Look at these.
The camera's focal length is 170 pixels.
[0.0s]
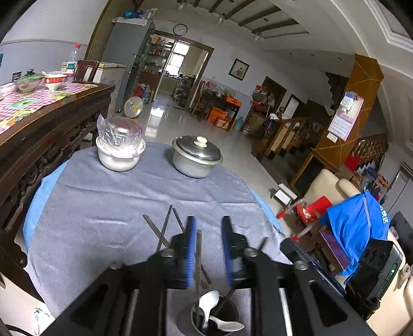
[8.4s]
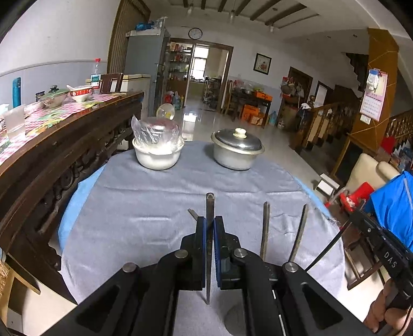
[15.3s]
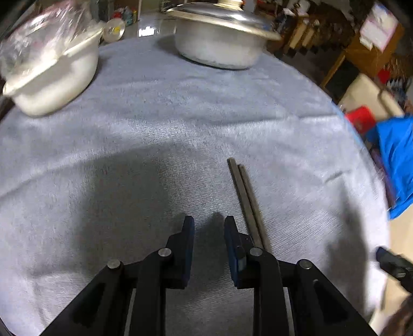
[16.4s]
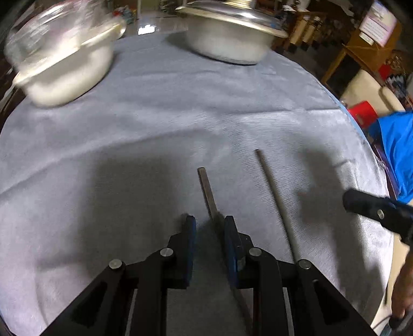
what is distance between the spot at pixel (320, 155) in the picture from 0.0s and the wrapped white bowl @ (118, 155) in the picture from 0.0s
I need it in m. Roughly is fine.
Approximately 2.3m
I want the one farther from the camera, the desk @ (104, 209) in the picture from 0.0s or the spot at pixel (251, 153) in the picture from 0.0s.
The spot at pixel (251, 153) in the picture from 0.0s
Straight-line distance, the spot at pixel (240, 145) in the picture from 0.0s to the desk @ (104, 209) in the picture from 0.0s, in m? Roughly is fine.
Approximately 3.5m
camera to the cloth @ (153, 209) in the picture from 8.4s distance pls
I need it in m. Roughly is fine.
Approximately 0.4m
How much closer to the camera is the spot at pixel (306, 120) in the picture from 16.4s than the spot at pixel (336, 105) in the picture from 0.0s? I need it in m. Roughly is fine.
3.4m
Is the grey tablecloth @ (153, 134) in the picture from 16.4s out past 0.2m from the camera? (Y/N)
N
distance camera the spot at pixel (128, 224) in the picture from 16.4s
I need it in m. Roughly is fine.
Approximately 0.1m
